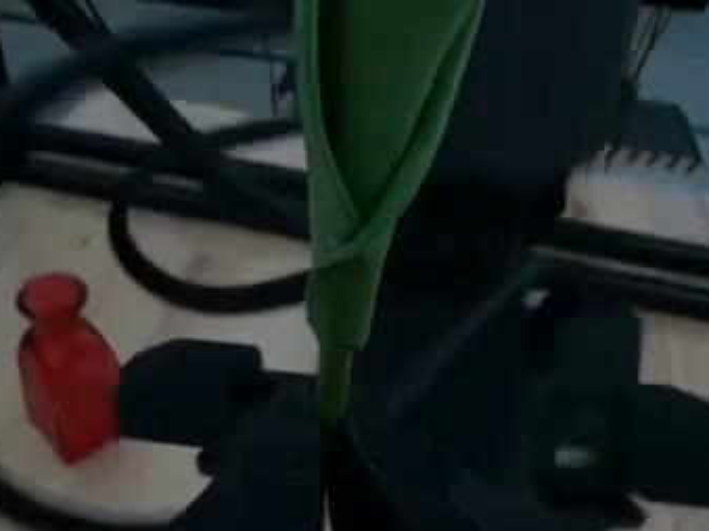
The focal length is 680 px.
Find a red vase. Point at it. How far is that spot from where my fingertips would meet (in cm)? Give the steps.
Where the fingertips would meet: pixel (325, 410), depth ≈ 10.9 cm
Red vase: pixel (65, 368), depth ≈ 37.2 cm
Forward = object depth − fingertip depth = 37.2 − 10.9 = 26.3 cm
Right of the fingertips ≈ -11.7 cm
Down from the fingertips ≈ 2.2 cm
Total distance = √(forward² + right² + down²) = √(26.3² + (-11.7)² + 2.2²) = 28.9 cm
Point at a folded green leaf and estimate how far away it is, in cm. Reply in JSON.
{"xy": [390, 86], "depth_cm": 7.9}
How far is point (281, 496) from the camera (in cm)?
6.8
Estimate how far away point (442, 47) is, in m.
0.08
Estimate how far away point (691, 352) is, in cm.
48.3
